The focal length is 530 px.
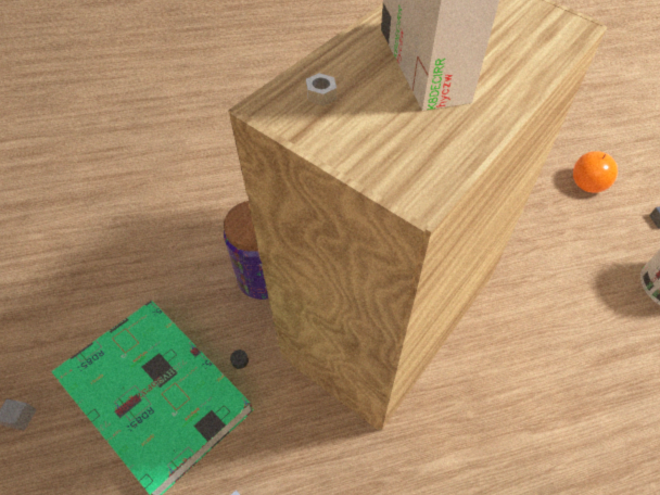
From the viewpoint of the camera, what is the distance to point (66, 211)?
2.709 ft

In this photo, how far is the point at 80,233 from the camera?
2.630 ft

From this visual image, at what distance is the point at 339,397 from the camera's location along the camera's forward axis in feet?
2.111

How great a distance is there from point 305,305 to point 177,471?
9.96 inches

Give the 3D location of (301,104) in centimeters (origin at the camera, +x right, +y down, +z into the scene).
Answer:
(-1.9, -9.7, 36.1)

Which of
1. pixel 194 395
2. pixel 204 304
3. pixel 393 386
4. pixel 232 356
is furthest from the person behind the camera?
pixel 204 304

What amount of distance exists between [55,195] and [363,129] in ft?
2.152

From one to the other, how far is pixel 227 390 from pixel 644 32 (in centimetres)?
115.6

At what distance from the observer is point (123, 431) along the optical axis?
612 millimetres

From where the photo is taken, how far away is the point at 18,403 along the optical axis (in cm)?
63.7

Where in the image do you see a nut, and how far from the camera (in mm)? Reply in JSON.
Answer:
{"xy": [321, 89], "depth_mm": 355}

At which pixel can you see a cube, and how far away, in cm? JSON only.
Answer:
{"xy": [15, 415], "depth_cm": 62.9}

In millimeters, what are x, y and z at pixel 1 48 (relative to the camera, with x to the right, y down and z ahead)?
(-601, -368, 1046)

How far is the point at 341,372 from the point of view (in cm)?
57.3

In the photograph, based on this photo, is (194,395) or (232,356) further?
(232,356)

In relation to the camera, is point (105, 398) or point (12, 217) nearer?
point (105, 398)

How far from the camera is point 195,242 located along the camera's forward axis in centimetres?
79.1

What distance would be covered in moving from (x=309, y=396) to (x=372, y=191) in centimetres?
40.6

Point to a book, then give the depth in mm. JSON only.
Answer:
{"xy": [153, 396], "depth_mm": 633}

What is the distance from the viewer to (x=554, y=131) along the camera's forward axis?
1.607 feet
